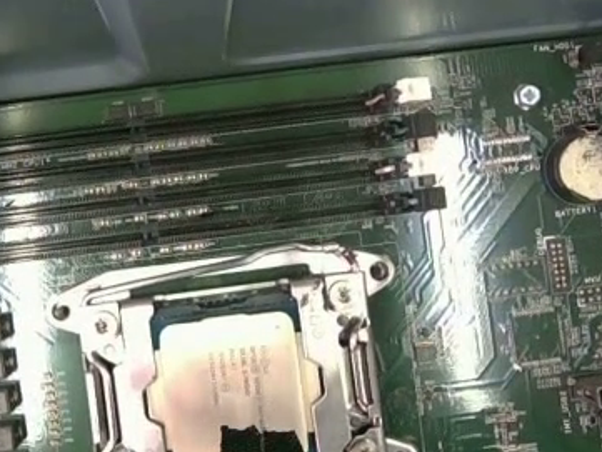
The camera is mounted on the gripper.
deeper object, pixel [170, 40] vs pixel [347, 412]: pixel [347, 412]
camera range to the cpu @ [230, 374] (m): 0.189
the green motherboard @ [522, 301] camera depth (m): 0.210
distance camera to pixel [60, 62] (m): 0.175
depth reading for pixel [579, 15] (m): 0.198
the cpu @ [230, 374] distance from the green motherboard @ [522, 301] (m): 0.092
